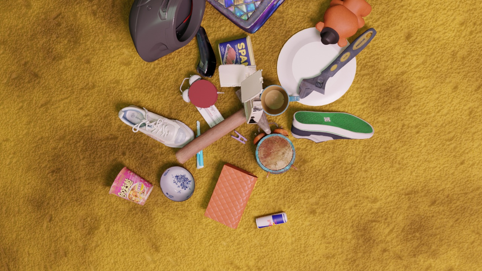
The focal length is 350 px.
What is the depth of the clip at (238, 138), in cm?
106.8
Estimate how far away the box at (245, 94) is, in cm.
89.9
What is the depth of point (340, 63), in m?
0.967
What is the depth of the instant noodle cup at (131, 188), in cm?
109.7
